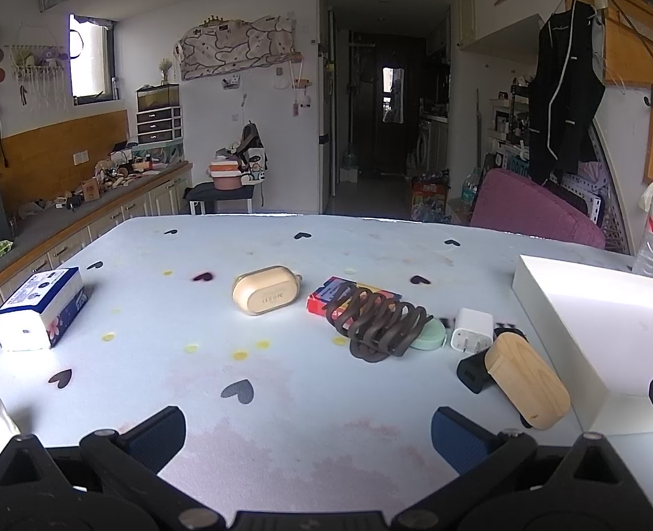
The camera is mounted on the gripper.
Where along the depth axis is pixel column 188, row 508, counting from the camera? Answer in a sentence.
The depth is 0.055 m.
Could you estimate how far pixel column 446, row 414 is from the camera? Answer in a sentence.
The depth is 0.121 m.
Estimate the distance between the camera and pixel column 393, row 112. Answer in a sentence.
It's roughly 4.356 m from the lens.
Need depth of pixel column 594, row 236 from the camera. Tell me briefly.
Estimated at 0.787 m.
